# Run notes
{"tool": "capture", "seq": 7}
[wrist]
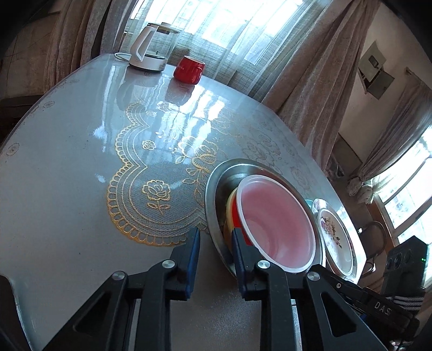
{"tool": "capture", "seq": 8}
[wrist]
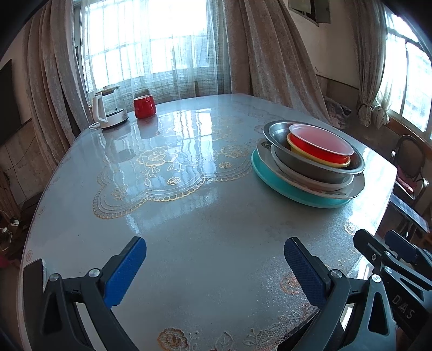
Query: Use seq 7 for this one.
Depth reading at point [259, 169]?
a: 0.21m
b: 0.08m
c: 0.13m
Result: a
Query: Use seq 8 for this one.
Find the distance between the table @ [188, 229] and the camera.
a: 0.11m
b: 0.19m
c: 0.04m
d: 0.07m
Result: b
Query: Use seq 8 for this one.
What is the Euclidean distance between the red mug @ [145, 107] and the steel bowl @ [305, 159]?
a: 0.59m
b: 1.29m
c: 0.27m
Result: a
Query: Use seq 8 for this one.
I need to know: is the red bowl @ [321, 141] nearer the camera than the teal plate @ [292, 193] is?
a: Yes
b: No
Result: b
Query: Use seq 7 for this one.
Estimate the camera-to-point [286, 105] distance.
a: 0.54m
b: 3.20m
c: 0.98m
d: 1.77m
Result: c
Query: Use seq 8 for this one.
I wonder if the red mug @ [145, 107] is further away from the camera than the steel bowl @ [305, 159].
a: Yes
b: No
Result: a
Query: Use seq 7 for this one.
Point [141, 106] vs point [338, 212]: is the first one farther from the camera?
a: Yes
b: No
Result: b
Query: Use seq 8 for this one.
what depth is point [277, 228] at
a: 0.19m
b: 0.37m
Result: a
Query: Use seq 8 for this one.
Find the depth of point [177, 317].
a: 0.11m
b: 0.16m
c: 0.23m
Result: a
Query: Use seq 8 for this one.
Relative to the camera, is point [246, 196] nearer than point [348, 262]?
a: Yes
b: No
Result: b
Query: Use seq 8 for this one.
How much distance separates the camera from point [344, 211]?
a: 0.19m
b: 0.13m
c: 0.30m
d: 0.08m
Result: a
